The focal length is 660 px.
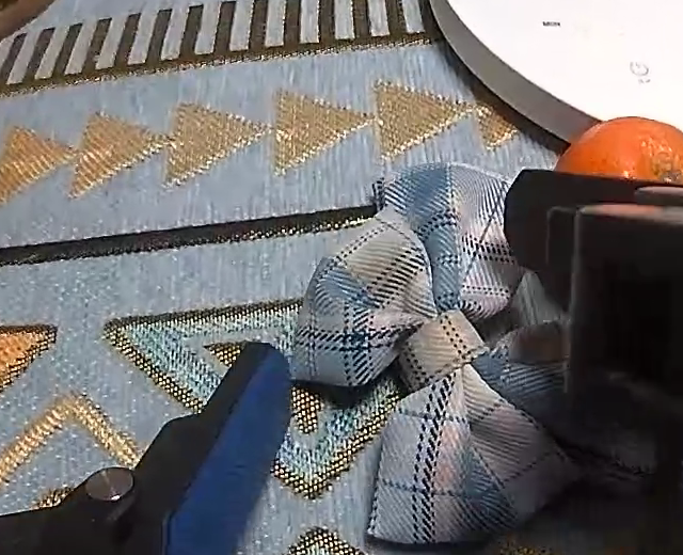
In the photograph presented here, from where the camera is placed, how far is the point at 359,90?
16.9cm

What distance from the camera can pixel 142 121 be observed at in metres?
0.17

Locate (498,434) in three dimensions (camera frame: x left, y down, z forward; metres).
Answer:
(-0.026, 0.028, 0.110)

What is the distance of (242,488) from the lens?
9.4 centimetres

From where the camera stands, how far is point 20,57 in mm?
185

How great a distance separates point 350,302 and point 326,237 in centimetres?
3.0

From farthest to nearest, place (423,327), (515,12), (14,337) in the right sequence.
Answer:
(515,12) → (14,337) → (423,327)

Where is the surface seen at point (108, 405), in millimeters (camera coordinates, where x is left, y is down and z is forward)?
(49, 27, 130)

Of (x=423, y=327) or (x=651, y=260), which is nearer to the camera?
(x=651, y=260)

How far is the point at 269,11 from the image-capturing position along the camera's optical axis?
188 mm

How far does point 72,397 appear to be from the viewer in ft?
0.43

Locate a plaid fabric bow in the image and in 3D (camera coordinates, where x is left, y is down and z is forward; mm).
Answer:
(442,358), at (-17, 14, 113)

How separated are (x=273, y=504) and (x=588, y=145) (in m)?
0.09

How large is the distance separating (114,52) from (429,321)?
0.13 meters

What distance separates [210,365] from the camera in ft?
0.44

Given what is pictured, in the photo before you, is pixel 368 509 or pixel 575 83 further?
pixel 575 83

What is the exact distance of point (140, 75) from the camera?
17.7 cm
